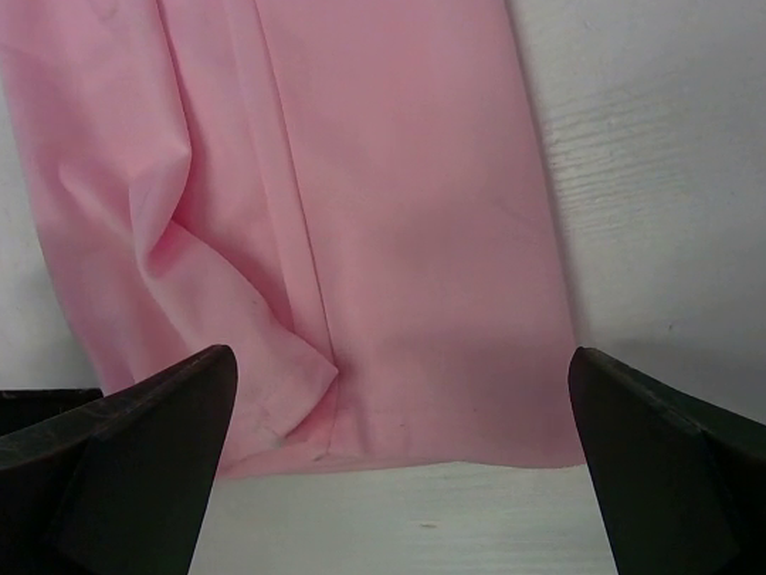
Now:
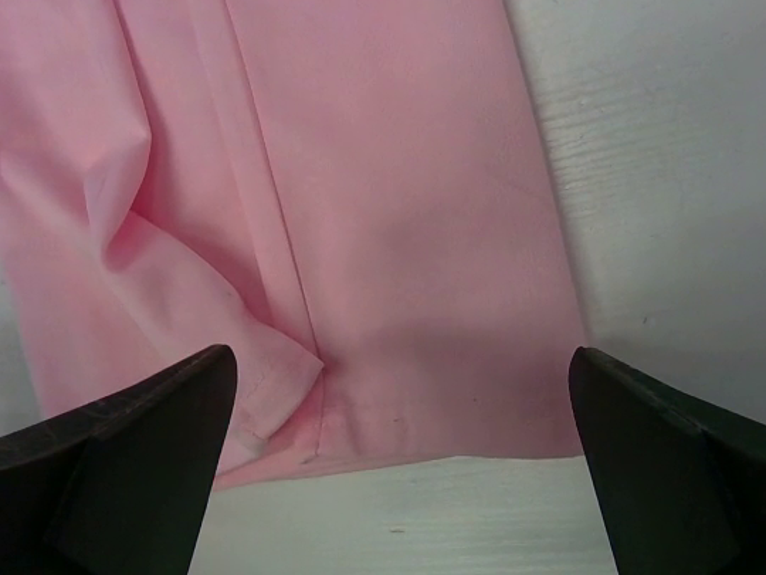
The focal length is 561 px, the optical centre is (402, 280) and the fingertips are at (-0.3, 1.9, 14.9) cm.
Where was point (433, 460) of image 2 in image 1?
[444, 462]
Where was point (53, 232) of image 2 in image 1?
[100, 238]
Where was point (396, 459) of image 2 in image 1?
[405, 460]
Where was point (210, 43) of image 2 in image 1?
[249, 70]
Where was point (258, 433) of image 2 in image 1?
[277, 431]
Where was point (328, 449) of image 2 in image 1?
[339, 448]
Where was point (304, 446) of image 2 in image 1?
[317, 445]
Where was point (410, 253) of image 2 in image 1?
[421, 266]
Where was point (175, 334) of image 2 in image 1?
[205, 337]
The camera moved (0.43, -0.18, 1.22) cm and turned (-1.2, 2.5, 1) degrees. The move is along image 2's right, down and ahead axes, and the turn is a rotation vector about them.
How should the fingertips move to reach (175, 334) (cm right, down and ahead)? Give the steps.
Same point in image 1: (205, 337)
Lens distortion: small
Corrected for the turn = (205, 337) rotated by (1.2, -2.5, -1) degrees = (178, 330)
Disparity in y = 330 - 334 = -4 px, too small to triangulate
Depth ≈ 20.5 cm
Right of the camera = (x - centre x) · depth / focal length = (175 - 402) · 20.5 / 561 = -8.3 cm
Down from the camera = (y - centre y) · depth / focal length = (334 - 280) · 20.5 / 561 = 2.0 cm
From the fingertips = (right, down, depth) - fingertips = (-8.3, 2.0, 20.5) - (-0.3, 1.9, 14.9) = (-8.0, 0.1, 5.6) cm
Between the fingers? no
